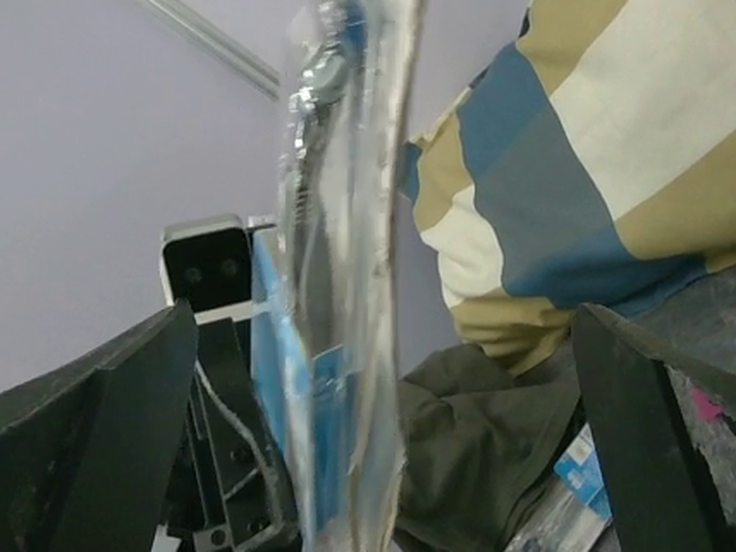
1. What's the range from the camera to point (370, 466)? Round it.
18 centimeters
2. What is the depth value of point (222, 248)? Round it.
33 centimeters
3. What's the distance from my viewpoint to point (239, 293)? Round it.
34 centimeters
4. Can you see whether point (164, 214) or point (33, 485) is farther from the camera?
point (164, 214)
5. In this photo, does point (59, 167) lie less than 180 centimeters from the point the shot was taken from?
yep
